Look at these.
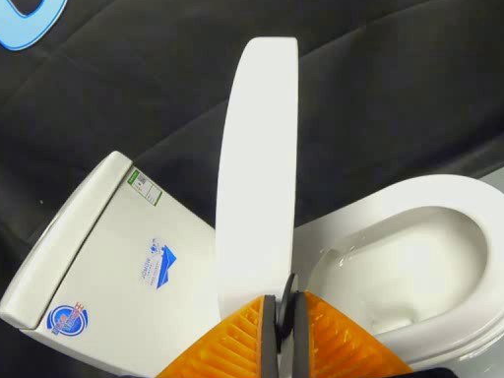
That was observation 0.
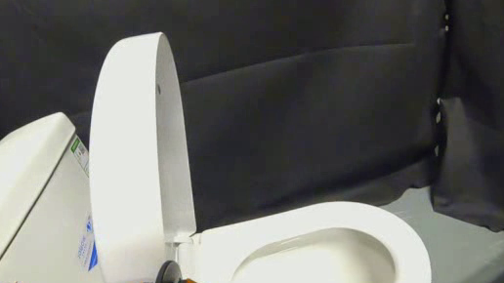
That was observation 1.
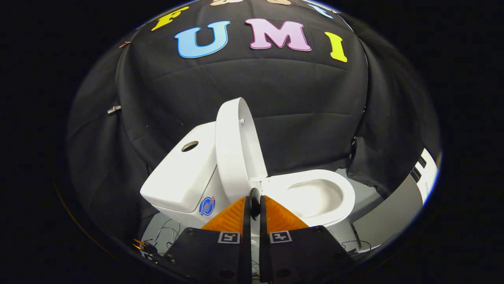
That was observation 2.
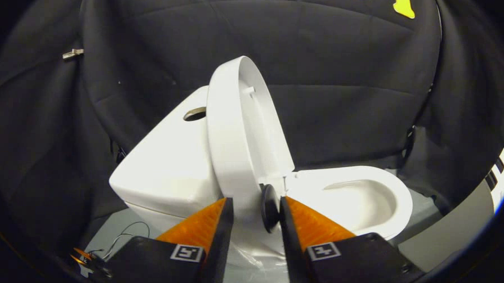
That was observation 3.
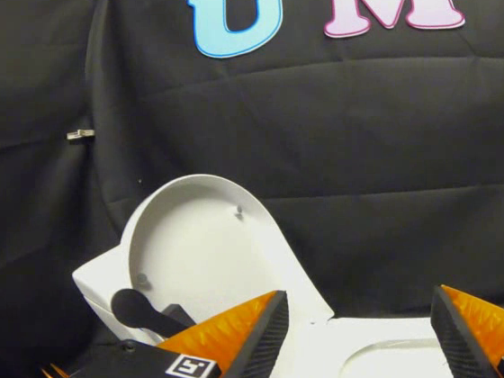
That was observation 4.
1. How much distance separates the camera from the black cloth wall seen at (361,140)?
686 mm
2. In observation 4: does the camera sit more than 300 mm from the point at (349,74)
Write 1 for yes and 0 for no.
1
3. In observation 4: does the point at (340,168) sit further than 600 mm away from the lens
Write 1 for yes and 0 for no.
1
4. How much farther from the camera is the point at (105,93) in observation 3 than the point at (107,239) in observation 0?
254 mm
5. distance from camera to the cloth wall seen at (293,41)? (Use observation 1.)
753 mm
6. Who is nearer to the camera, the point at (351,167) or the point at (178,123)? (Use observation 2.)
the point at (178,123)
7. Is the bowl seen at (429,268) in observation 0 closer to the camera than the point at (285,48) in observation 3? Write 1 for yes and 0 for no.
1
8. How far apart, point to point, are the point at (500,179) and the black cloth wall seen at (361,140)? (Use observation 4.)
407 mm
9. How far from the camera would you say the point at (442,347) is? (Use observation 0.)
298 mm
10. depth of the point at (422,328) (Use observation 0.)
336 mm
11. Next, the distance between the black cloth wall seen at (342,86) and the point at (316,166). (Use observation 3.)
578 mm
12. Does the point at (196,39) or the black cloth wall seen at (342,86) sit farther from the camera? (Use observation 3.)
the black cloth wall seen at (342,86)
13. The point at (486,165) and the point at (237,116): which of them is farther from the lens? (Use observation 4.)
the point at (237,116)
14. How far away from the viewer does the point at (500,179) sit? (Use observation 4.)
548 mm
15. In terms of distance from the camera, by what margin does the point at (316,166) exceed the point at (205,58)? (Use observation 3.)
427 mm
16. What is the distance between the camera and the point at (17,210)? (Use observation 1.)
261 mm
